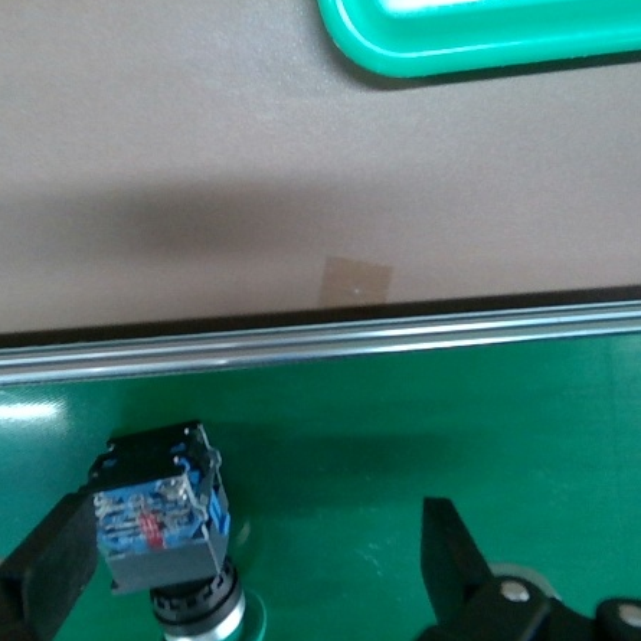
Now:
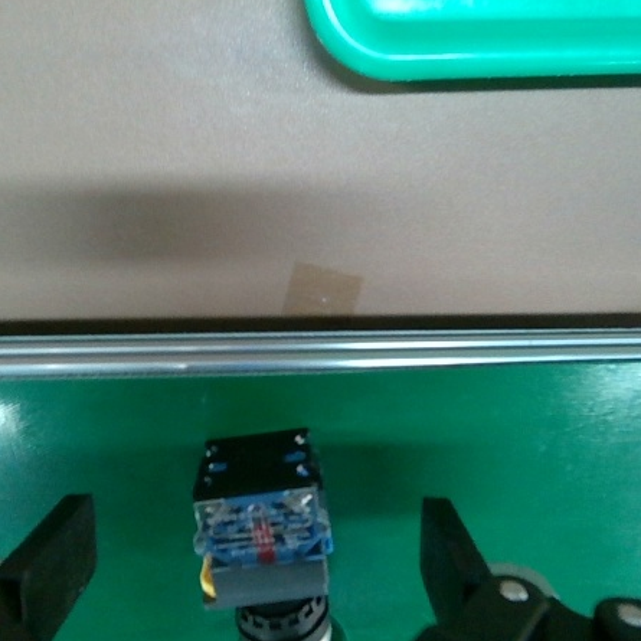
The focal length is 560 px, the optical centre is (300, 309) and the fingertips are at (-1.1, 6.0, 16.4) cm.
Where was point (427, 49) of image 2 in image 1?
[440, 44]
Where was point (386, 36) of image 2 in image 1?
[400, 34]
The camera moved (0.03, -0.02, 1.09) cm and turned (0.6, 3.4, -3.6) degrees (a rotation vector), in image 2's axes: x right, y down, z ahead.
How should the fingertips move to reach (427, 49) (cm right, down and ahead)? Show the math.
Match in image 1: (440, 44)
Lens distortion: small
Without the rotation = (440, 44) rotated by (-0.6, -3.4, 3.6) degrees = (420, 63)
Disparity in y = 63 - 49 = 14 px
Pixels from centre = 63 - 309 = -246 px
Depth = (focal length * move down - pixels from centre * move ahead) / disparity = (560 * (-0.02) - (-246) * 1.09) / 14 = (-11.2 - (-268.14)) / 14 = 256.94 / 14 = 18.4 cm
Right of the camera = (x - centre x) * depth / focal length = (427 - 300) * 18.4 / 560 = 4.2 cm
Down from the camera = (y - centre y) * depth / focal length = (49 - 309) * 18.4 / 560 = -8.5 cm
From the fingertips = (right, down, depth) - fingertips = (4.2, -8.5, 18.4) - (-1.1, 6.0, 16.4) = (5.3, -14.5, 2.0) cm
Between the fingers? no
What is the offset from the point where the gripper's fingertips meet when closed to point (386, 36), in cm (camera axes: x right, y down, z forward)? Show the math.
Match in image 1: (400, 34)
Lens distortion: small
Without the rotation = (400, 34) rotated by (-0.6, -3.4, 3.6) degrees = (382, 50)
Disparity in y = 50 - 36 = 14 px
Pixels from centre = 50 - 309 = -259 px
Depth = (focal length * move down - pixels from centre * move ahead) / disparity = (560 * (-0.02) - (-259) * 1.09) / 14 = (-11.2 - (-282.31)) / 14 = 271.11 / 14 = 19.4 cm
Right of the camera = (x - centre x) * depth / focal length = (386 - 300) * 19.4 / 560 = 3.0 cm
Down from the camera = (y - centre y) * depth / focal length = (36 - 309) * 19.4 / 560 = -9.5 cm
From the fingertips = (right, down, depth) - fingertips = (3.0, -9.5, 19.4) - (-1.1, 6.0, 16.4) = (4.1, -15.5, 3.0) cm
Between the fingers? no
